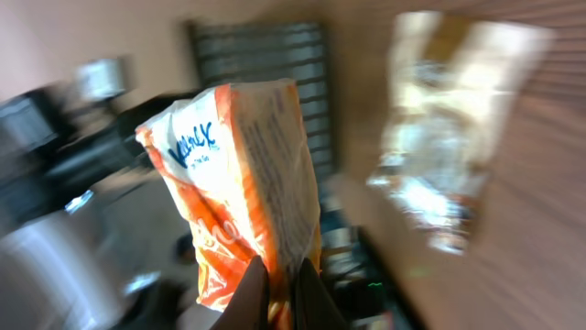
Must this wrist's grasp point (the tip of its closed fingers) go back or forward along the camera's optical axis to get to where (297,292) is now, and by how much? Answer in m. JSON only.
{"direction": "back", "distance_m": 0.025}

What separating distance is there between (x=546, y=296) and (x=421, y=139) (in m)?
0.18

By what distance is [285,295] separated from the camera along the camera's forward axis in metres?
0.08

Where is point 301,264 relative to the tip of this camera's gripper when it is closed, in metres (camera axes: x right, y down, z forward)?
(0.003, -0.006, -0.011)

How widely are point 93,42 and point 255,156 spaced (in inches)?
32.95

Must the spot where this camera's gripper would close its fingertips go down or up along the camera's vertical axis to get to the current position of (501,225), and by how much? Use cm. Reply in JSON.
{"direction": "down", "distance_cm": 2.2}

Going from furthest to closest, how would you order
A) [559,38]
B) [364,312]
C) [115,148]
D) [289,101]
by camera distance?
[364,312] > [115,148] > [559,38] > [289,101]

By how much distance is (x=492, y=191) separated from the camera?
10.82 inches

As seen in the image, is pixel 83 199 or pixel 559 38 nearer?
pixel 559 38

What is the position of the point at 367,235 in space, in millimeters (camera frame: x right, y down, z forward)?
(164, 152, 630)

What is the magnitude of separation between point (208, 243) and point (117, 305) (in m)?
0.40

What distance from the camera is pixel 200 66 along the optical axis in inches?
19.33

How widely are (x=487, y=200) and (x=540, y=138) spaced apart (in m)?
0.08

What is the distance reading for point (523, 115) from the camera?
232 mm

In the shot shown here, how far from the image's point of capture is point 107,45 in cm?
71.5

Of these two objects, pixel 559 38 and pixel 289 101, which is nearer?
pixel 289 101

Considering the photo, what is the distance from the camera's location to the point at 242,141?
0.07 m

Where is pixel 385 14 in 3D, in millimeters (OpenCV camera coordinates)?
(133, -210, 416)

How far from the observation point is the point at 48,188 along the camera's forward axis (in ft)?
1.11

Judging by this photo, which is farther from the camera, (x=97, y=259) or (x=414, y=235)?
(x=414, y=235)

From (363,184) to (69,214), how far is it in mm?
486

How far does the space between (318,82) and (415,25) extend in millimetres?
253

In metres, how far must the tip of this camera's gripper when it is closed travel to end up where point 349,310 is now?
0.49

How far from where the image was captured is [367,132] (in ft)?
1.78

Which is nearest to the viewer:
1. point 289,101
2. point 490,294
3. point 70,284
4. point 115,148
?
point 289,101

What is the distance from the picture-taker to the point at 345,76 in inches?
23.70

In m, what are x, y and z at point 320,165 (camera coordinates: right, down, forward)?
(0.064, 0.004, 0.646)
